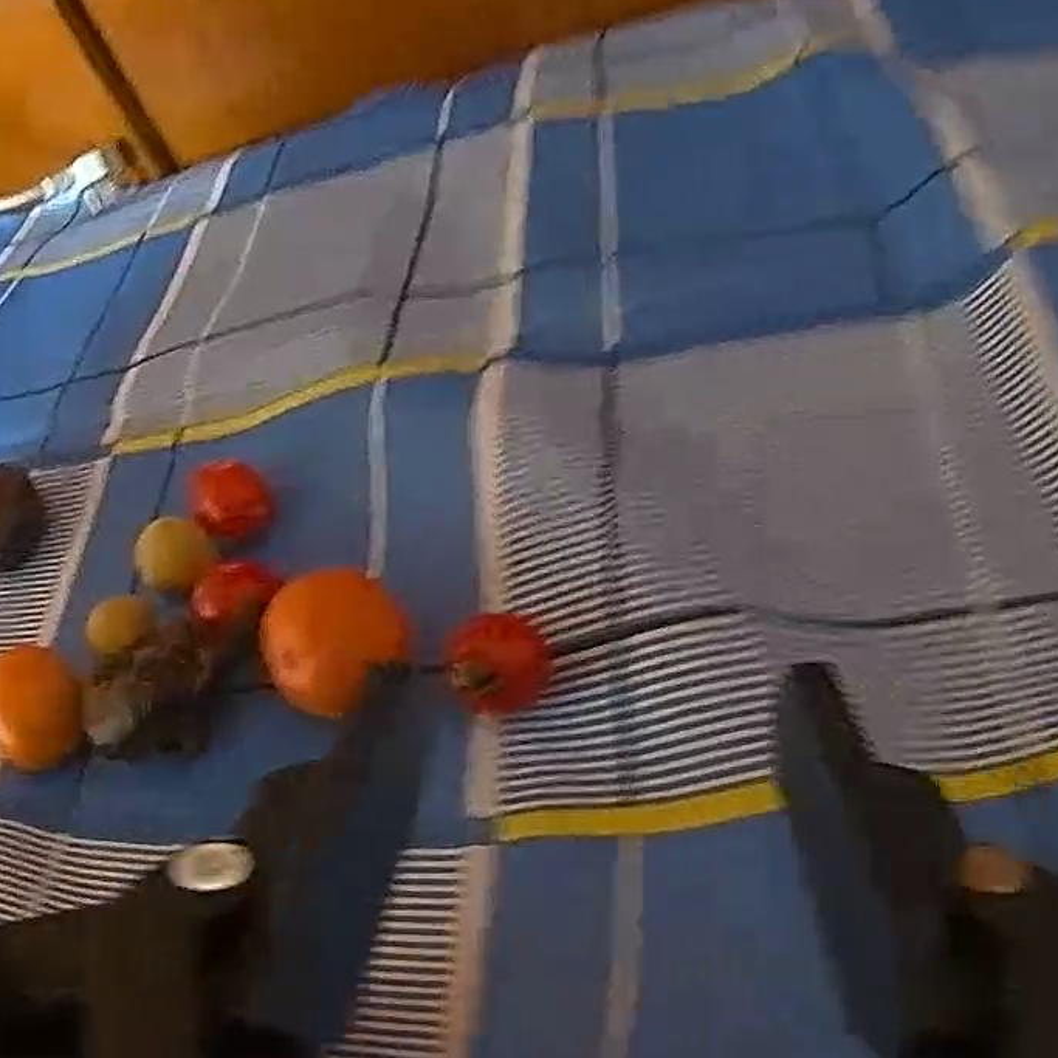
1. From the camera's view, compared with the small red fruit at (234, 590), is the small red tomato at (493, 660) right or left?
right
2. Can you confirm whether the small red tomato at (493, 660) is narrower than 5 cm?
yep
